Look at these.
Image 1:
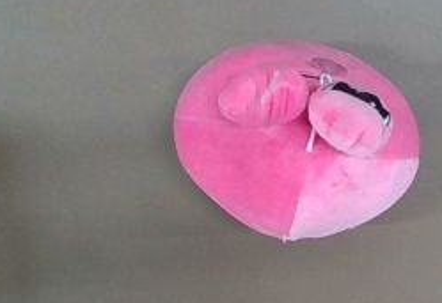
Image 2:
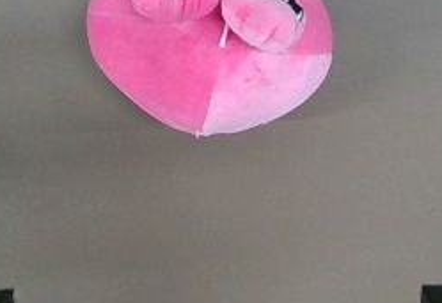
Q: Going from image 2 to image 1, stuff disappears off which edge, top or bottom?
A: bottom
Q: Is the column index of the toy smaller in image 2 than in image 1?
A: yes
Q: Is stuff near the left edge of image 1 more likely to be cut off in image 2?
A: yes
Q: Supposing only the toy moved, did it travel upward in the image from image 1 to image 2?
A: yes
